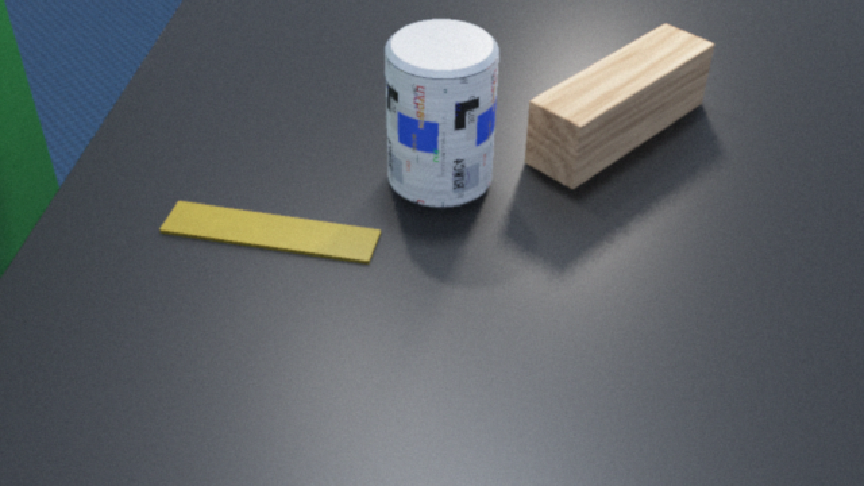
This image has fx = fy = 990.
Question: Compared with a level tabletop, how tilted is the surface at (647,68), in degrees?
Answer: 0 deg

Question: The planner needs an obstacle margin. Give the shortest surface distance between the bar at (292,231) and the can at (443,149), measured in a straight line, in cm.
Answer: 3.6 cm

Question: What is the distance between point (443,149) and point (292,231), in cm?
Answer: 11.5 cm

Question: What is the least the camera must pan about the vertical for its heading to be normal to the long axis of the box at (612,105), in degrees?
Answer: 45 deg

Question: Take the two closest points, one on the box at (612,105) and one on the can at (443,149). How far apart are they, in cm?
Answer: 2.9 cm

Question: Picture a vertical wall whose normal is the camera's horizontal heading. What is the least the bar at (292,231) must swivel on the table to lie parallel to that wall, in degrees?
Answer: 12 deg

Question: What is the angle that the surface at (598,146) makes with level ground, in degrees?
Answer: 90 deg

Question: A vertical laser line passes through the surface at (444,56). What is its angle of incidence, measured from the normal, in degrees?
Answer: 0 deg

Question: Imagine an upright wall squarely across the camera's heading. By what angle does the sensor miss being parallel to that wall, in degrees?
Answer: 40 deg

